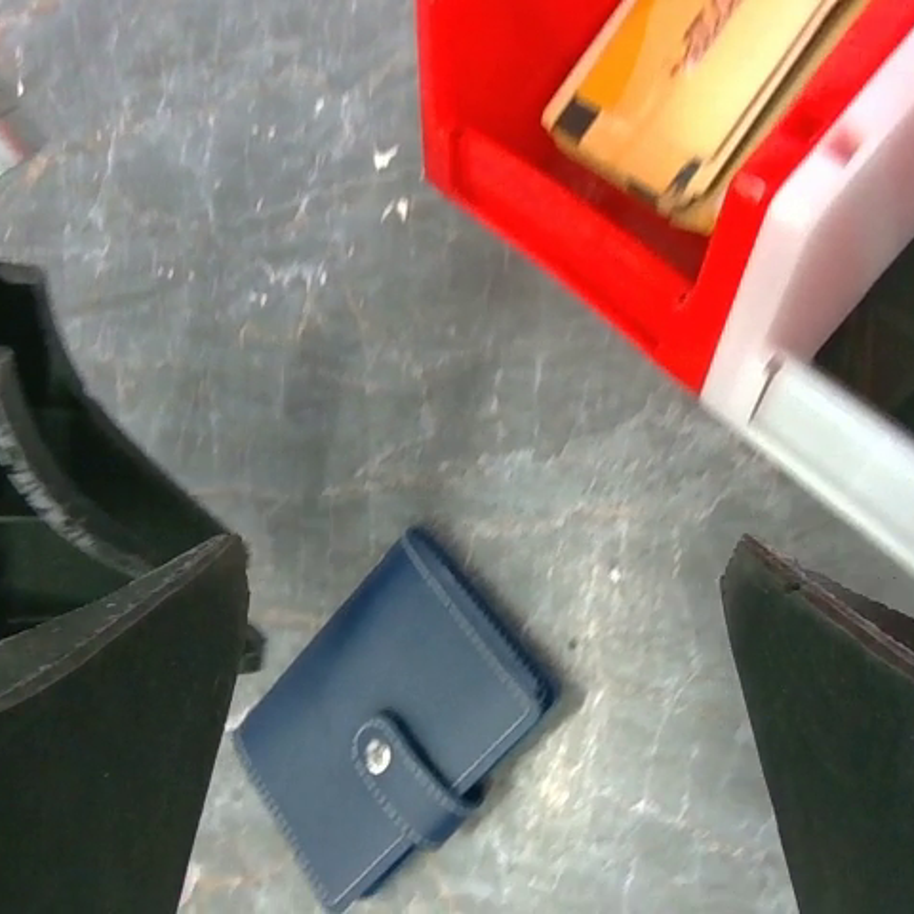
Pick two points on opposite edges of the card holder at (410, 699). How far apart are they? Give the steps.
Physical size ≈ 7.9 cm
Edges: (301, 654), (477, 808)
Apparent size = √((477 - 301)² + (808 - 654)²) = 234 px
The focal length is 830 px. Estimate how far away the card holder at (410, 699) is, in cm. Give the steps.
Distance from the camera = focal length × physical size / apparent size = 830 × 7.9 / 234 = 28.0 cm
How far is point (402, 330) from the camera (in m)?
0.303
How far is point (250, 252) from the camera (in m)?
0.346
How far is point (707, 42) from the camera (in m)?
0.240
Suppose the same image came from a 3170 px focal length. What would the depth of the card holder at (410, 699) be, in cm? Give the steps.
Distance from the camera = focal length × physical size / apparent size = 3170 × 7.9 / 234 = 107.0 cm
